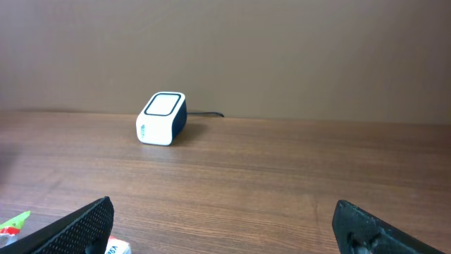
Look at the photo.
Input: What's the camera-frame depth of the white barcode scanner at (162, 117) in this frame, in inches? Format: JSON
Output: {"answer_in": 19.7}
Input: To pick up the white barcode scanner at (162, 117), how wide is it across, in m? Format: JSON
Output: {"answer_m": 0.112}
